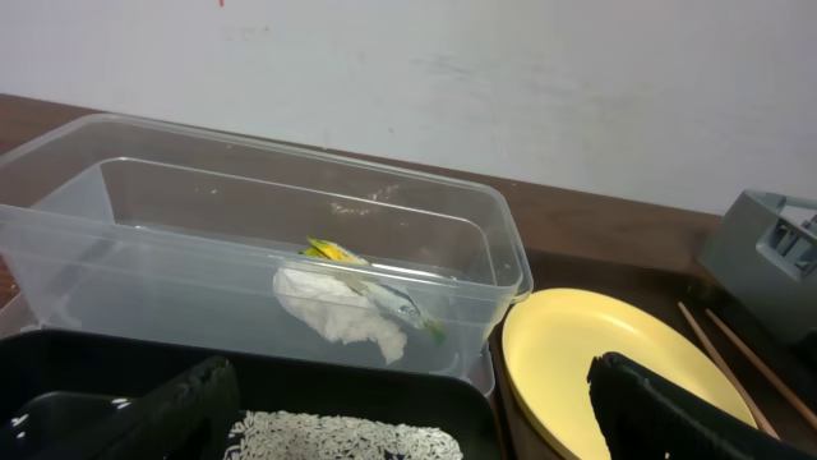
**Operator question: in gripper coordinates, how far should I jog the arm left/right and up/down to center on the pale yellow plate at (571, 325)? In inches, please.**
5.6 in right / 6.5 in down

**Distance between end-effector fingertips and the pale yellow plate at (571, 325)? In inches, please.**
about 12.3 in

